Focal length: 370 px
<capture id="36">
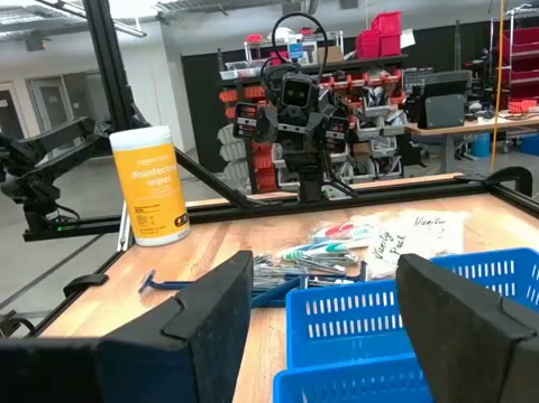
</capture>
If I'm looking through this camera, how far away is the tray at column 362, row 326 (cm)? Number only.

36

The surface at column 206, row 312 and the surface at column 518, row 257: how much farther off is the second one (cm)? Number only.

30

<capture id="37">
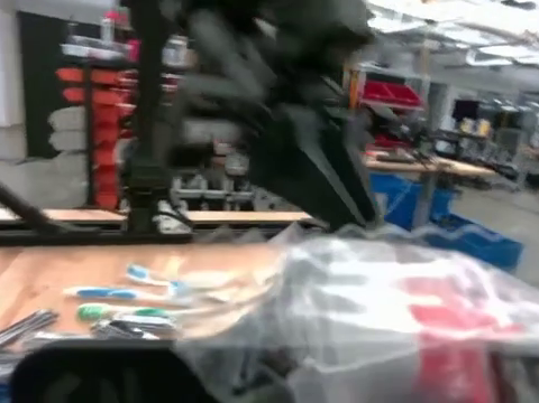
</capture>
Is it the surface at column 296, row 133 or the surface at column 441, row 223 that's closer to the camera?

surface at column 296, row 133

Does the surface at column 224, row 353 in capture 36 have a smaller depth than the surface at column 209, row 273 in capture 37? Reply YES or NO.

YES

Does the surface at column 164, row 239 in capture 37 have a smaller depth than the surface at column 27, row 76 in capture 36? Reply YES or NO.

YES

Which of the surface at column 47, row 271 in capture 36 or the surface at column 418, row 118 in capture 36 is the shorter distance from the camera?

surface at column 418, row 118 in capture 36

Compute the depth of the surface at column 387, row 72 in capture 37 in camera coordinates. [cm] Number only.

512

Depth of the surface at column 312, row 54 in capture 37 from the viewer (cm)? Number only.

22

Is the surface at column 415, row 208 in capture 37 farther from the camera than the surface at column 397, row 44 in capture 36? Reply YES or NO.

YES

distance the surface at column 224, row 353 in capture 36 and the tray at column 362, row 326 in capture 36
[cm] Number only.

31

